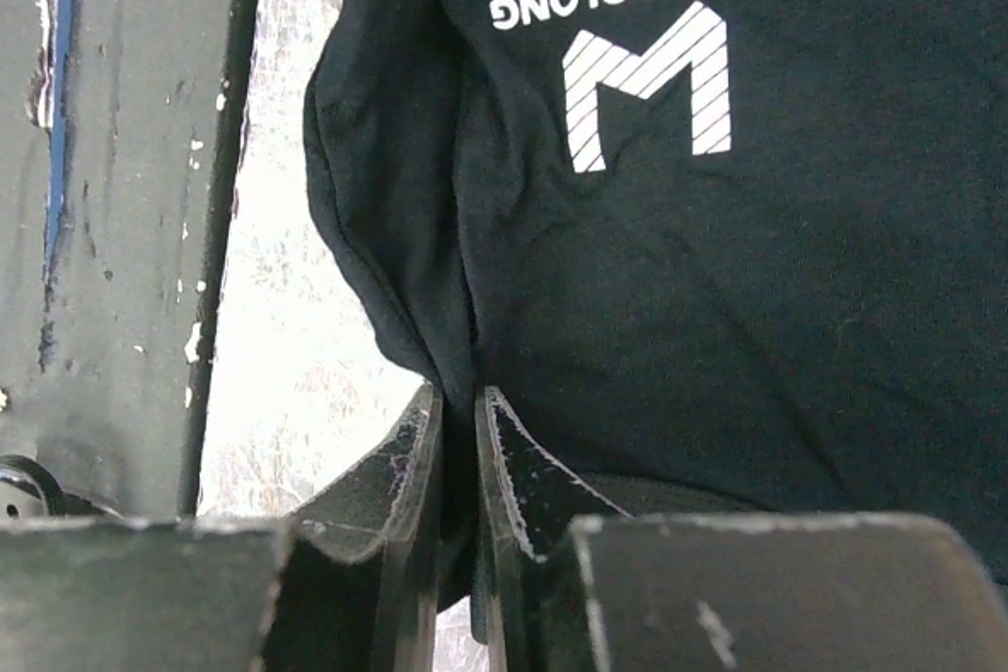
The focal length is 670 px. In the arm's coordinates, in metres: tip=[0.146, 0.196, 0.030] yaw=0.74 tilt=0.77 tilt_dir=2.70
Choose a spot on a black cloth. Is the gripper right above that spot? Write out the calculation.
Black cloth: at (758, 312)
Where the gripper would land: (460, 407)
Gap right in the picture ~ 0.061 m
Gap up in the picture ~ 0.023 m
Picture right, in the arm's axes = (cos(yaw), sin(yaw)) = (cos(0.74), sin(0.74)) = (0.738, 0.674)
Picture up, in the arm's axes = (-sin(yaw), cos(yaw)) = (-0.674, 0.738)
Move = gap right * picture right + gap up * picture up = 0.061 * (0.738, 0.674) + 0.023 * (-0.674, 0.738) = (0.030, 0.058) m
New position = tip + move = (0.146, 0.196) + (0.030, 0.058) = (0.176, 0.254) m
Distance to move = sqrt(0.030**2 + 0.058**2) = 0.065 m
Lined up (within 0.02 m)? 0.065 >= 0.02, so no
